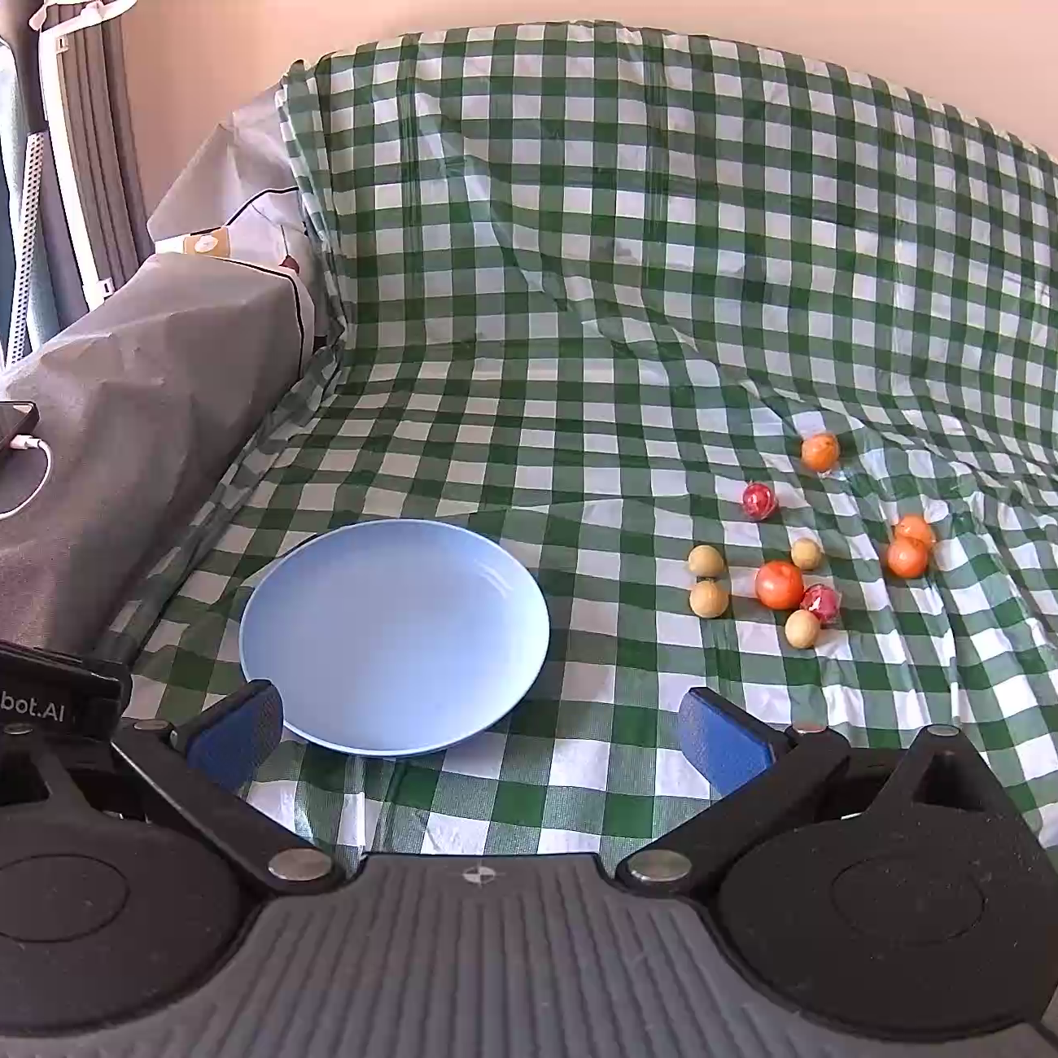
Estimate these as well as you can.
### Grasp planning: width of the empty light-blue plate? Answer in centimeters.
The empty light-blue plate: about 18.9 cm.

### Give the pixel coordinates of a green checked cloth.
(650, 284)

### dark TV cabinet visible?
nope

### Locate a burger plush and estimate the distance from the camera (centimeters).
The camera can't see the burger plush from here.

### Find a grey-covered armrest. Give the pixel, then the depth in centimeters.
(121, 422), 36.9 cm

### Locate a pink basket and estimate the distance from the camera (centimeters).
There isn't a pink basket in this view.

